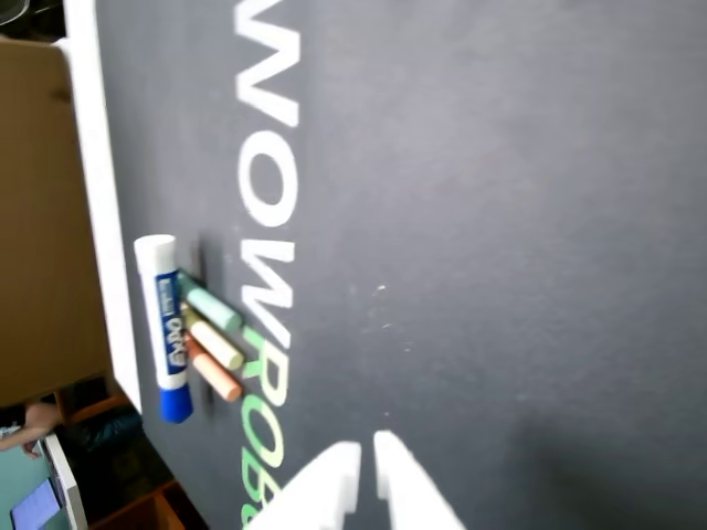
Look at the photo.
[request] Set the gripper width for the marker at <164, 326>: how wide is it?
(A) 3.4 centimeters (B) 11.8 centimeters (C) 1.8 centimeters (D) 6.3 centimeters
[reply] C
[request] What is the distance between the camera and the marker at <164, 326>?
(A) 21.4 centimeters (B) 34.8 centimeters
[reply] A
